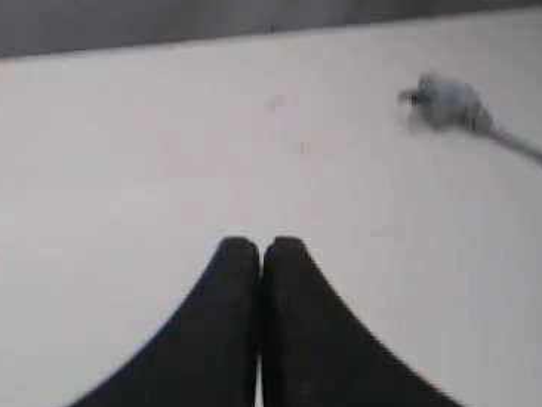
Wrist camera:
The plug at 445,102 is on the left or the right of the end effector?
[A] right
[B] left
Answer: A
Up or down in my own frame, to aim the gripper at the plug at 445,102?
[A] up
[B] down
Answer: B
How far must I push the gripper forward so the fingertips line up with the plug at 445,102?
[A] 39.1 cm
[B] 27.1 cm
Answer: A
